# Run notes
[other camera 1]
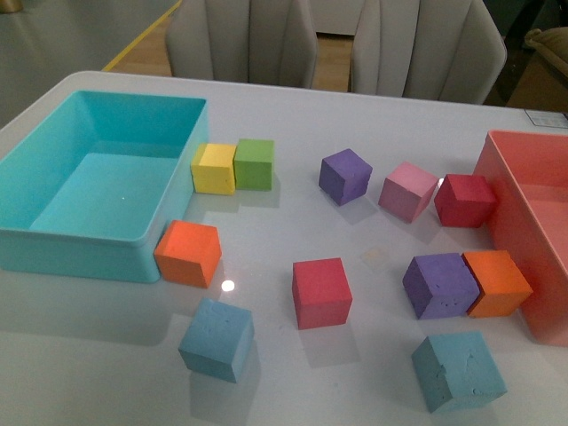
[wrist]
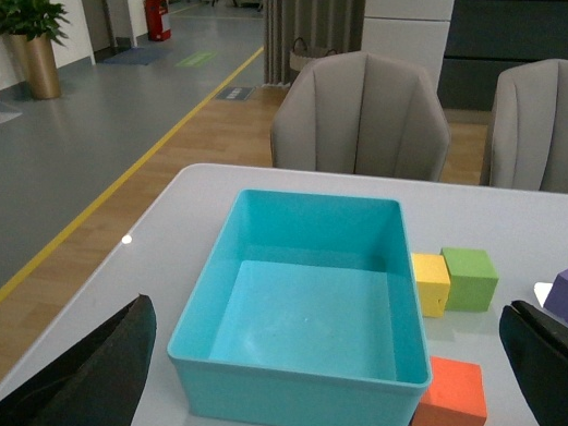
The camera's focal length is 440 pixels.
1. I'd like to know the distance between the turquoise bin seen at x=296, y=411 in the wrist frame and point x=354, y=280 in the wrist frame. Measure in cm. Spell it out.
twenty-five centimetres
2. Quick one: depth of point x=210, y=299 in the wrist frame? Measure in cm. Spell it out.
fifty centimetres
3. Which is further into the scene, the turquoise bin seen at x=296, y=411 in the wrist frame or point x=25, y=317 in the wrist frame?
point x=25, y=317 in the wrist frame
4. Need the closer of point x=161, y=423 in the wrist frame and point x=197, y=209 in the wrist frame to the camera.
point x=161, y=423 in the wrist frame
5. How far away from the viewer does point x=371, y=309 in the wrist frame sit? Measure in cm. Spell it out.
fifty-seven centimetres
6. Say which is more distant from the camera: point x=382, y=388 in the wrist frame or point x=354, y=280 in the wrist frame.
point x=354, y=280 in the wrist frame
